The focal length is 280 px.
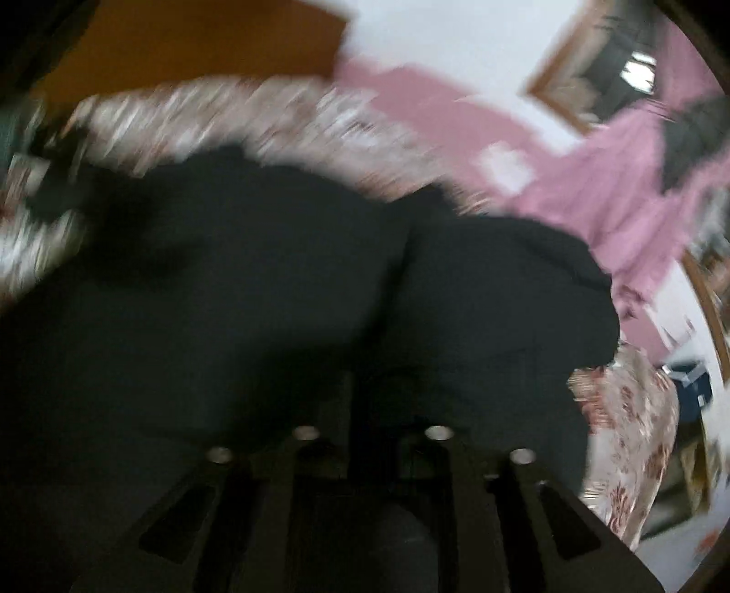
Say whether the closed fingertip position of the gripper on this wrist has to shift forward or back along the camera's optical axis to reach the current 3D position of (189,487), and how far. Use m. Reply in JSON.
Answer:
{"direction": "back", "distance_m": 0.079}

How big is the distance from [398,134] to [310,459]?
0.915 metres

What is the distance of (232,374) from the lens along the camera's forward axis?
0.468ft

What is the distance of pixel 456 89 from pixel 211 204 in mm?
1068

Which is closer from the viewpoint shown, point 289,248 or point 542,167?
point 289,248

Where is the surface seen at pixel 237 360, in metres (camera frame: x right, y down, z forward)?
(-0.075, 0.030, 0.148)

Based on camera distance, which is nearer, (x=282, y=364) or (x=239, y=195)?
(x=282, y=364)

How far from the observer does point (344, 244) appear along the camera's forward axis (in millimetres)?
226

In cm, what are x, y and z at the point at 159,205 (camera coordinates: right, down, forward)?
(-16.7, -8.3, 17.0)

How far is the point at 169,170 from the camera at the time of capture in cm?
19.1

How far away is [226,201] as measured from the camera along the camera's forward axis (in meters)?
0.200

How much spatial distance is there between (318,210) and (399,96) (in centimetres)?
107.0

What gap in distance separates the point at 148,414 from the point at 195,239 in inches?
4.89

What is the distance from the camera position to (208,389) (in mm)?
133

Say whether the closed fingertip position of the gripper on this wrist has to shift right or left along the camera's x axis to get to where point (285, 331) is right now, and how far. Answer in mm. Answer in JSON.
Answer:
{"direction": "left", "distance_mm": 52}

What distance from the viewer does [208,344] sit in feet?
0.476

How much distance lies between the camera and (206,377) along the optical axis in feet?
0.444

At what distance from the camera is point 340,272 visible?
0.688 feet

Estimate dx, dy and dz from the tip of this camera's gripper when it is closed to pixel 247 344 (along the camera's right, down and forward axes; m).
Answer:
(-0.072, -0.015, 0.027)

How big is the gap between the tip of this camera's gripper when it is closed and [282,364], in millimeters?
59

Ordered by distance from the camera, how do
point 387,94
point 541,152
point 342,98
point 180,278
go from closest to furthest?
point 180,278, point 541,152, point 342,98, point 387,94

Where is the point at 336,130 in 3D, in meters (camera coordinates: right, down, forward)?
(-0.092, -0.547, 0.735)

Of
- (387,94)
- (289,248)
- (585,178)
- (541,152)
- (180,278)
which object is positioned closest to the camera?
(180,278)

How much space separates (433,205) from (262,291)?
0.650 feet

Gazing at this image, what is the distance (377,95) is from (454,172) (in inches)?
24.21

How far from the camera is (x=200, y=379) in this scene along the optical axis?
133mm

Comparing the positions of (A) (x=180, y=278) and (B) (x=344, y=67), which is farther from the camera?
(B) (x=344, y=67)
